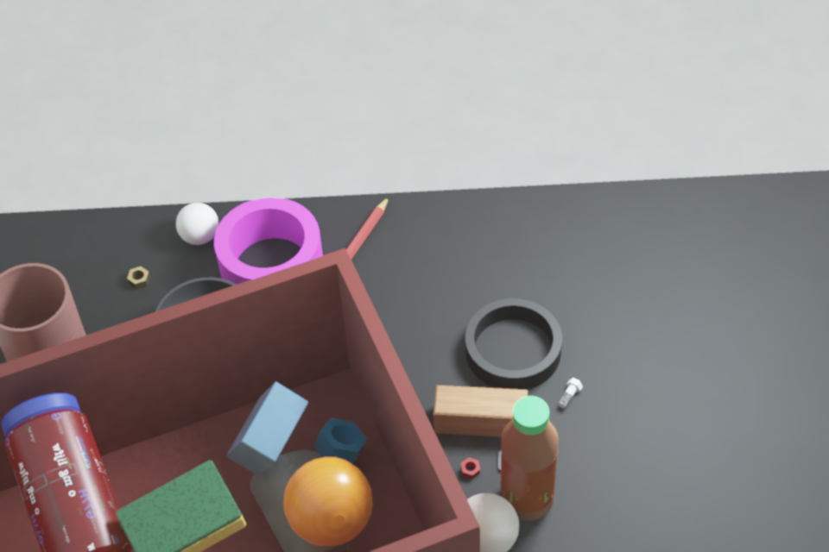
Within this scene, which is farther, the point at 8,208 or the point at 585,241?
the point at 8,208

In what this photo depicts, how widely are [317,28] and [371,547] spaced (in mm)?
1650

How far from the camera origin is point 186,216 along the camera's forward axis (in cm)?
159.0

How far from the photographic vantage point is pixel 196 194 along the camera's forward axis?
8.725 feet

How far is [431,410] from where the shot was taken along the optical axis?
148.8 centimetres

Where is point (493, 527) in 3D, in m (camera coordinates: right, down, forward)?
(0.068, 0.217, 1.354)

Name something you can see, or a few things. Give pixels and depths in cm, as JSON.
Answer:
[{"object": "bolt", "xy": [570, 392], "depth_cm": 148.4}, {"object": "ball", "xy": [495, 522], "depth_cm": 135.5}]

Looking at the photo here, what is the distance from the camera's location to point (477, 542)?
4.078 feet

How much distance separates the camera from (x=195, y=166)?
2.697m

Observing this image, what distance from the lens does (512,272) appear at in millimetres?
1584

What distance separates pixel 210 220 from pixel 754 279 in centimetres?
55.0

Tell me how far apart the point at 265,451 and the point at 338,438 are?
0.392 ft

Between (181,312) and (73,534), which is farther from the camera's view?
(181,312)

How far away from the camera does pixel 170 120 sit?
2765mm

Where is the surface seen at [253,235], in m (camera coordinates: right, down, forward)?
(-0.165, -0.042, 1.609)

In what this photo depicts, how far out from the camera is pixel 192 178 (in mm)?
2682

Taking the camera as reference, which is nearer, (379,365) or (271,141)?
(379,365)

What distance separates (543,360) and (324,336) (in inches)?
8.25
